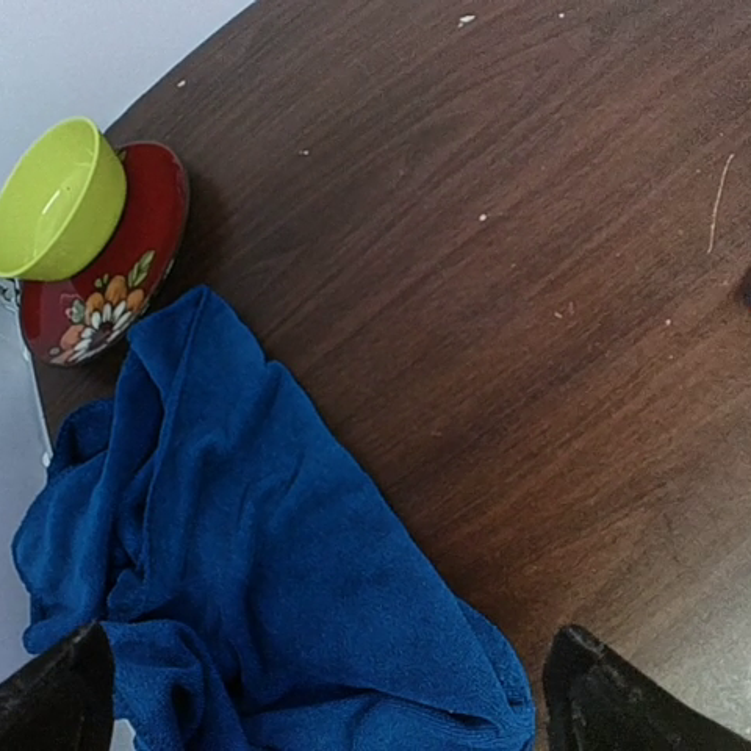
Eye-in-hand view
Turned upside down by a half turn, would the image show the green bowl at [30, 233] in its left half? No.
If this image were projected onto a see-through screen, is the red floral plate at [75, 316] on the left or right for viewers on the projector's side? Left.
